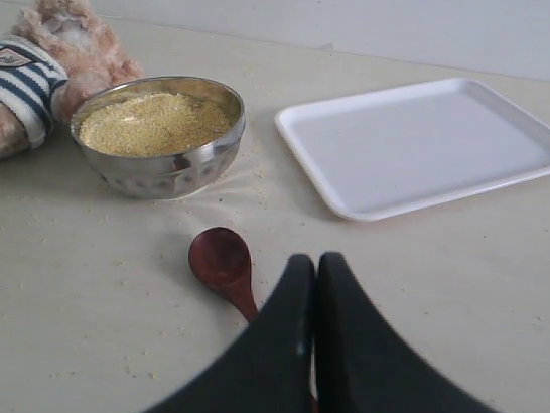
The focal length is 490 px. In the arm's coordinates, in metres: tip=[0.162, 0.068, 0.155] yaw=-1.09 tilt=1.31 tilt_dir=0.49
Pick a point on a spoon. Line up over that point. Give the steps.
Spoon: at (218, 253)
Where the gripper would land: below the image
Error right in the image ≈ -0.073 m
Error up in the image ≈ 0.174 m
Image right, in the arm's axes = (cos(yaw), sin(yaw)) = (cos(-1.09), sin(-1.09)) = (0.462, -0.887)
Image up, in the arm's axes = (-sin(yaw), cos(yaw)) = (0.887, 0.462)
Move = error right · image right + error up · image up = -0.073 · (0.462, -0.887) + 0.174 · (0.887, 0.462) = (0.121, 0.145) m
Target = tip + move = (0.162, 0.068) + (0.121, 0.145) = (0.283, 0.213) m
Length of the move = √(0.121² + 0.145²) = 0.189 m
Lined up before the move (within 0.02 m)? 0.189 ≥ 0.02, so no
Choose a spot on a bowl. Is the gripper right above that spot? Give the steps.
Bowl: at (173, 176)
Where the gripper would land: below the image
Error right in the image ≈ -0.108 m
Error up in the image ≈ 0.217 m
Image right, in the arm's axes = (cos(yaw), sin(yaw)) = (cos(-1.09), sin(-1.09)) = (0.462, -0.887)
Image up, in the arm's axes = (-sin(yaw), cos(yaw)) = (0.887, 0.462)
Move = error right · image right + error up · image up = -0.108 · (0.462, -0.887) + 0.217 · (0.887, 0.462) = (0.143, 0.196) m
Target = tip + move = (0.162, 0.068) + (0.143, 0.196) = (0.305, 0.264) m
Length of the move = √(0.143² + 0.196²) = 0.243 m
Lined up (within 0.02 m)? 0.243 ≥ 0.02, so no
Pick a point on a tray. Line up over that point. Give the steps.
Tray: at (388, 152)
Where the gripper would land: below the image
Error right in the image ≈ 0.069 m
Error up in the image ≈ 0.317 m
Image right, in the arm's axes = (cos(yaw), sin(yaw)) = (cos(-1.09), sin(-1.09)) = (0.462, -0.887)
Image up, in the arm's axes = (-sin(yaw), cos(yaw)) = (0.887, 0.462)
Move = error right · image right + error up · image up = 0.069 · (0.462, -0.887) + 0.317 · (0.887, 0.462) = (0.313, 0.085) m
Target = tip + move = (0.162, 0.068) + (0.313, 0.085) = (0.475, 0.153) m
Length of the move = √(0.313² + 0.085²) = 0.324 m
Lined up before the move (within 0.02 m)? 0.324 ≥ 0.02, so no
